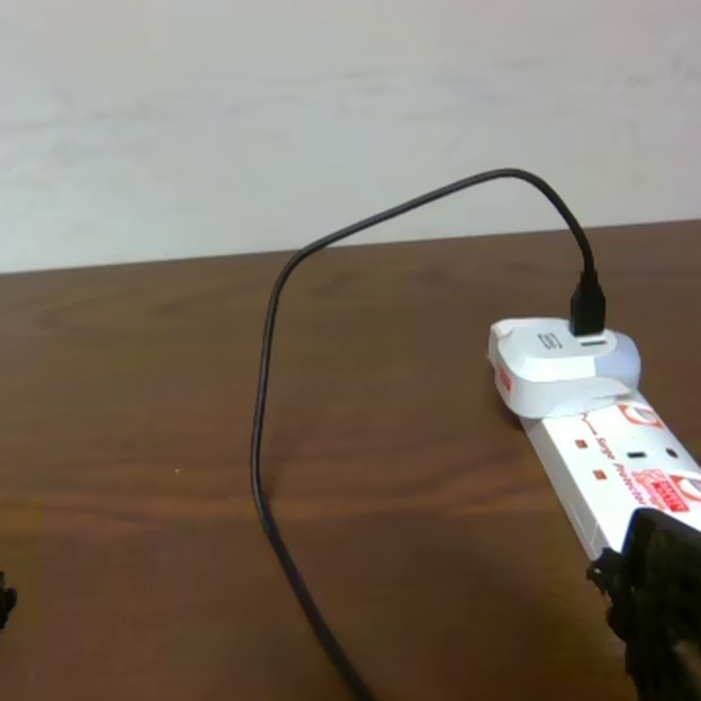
The lateral correction needed for the power strip at [624, 468] is to the right.
To be level with the power strip at [624, 468], the gripper must still advance 177 millimetres.
